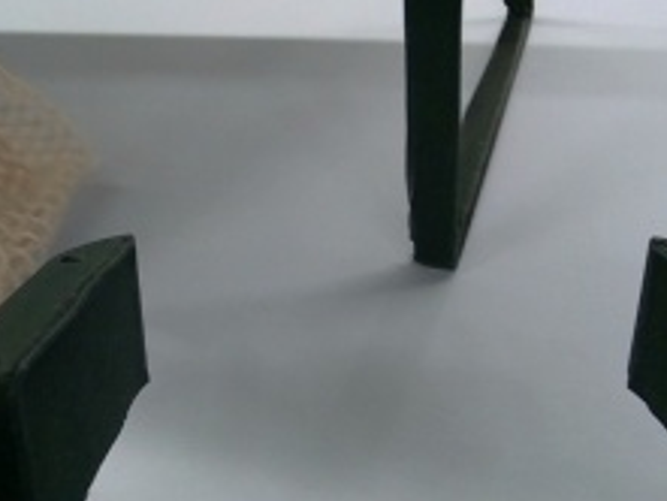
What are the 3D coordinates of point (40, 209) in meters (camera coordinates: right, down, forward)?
(-0.093, -0.013, 0.207)

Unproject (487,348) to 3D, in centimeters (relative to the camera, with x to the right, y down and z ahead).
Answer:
(3.9, 2.5, 16.8)

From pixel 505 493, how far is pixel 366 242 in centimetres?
9.0

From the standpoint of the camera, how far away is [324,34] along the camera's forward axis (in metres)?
0.34

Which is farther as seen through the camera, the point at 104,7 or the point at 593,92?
the point at 104,7

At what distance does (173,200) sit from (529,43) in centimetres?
18.1

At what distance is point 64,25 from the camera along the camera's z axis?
39.7 centimetres

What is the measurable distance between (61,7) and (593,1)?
327mm

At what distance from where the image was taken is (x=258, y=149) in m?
0.26

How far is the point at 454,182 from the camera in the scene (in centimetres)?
16.9

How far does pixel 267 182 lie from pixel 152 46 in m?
0.16

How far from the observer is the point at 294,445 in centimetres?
15.3

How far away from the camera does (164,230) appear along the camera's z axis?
0.22 meters

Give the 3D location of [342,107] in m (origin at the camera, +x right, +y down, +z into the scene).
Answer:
(0.004, -0.061, 0.276)

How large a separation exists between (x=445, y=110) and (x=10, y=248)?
129 millimetres

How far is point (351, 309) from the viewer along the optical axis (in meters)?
0.18

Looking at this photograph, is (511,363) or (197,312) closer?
(511,363)

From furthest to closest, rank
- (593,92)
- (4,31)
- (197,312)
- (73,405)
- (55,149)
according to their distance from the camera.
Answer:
(4,31) → (593,92) → (55,149) → (197,312) → (73,405)

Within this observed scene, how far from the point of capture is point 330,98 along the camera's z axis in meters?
0.28

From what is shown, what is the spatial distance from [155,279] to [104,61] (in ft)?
0.62

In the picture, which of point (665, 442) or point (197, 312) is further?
point (197, 312)

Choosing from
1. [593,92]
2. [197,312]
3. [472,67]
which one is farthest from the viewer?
[472,67]

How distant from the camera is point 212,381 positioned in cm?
17.1
